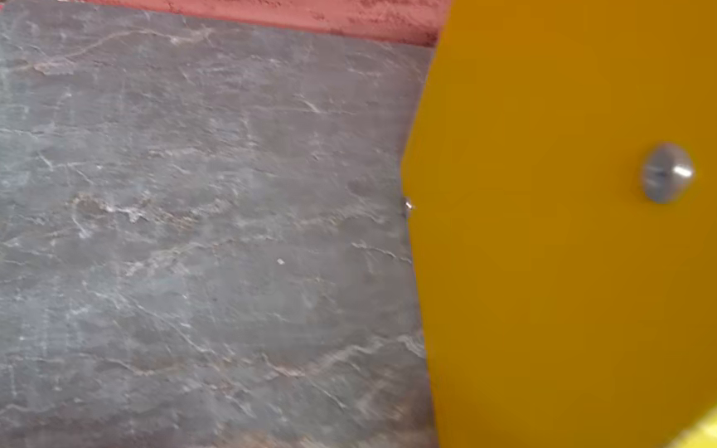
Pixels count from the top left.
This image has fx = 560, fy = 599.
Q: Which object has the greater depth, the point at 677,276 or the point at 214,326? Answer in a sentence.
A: In this photo, of the point at 677,276 and the point at 214,326, the more distant one is the point at 214,326.
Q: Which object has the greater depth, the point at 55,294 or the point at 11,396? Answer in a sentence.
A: In this photo, of the point at 55,294 and the point at 11,396, the more distant one is the point at 55,294.
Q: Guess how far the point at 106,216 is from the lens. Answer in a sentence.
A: The point at 106,216 has a depth from the camera of 10.3 in.
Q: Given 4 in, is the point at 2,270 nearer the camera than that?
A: No.
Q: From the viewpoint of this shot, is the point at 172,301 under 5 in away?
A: No.
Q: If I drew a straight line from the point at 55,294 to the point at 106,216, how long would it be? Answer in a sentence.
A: The distance of the point at 55,294 from the point at 106,216 is about 1.9 in.
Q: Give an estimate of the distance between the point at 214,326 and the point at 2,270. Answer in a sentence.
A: The point at 214,326 and the point at 2,270 are 4.0 in apart.
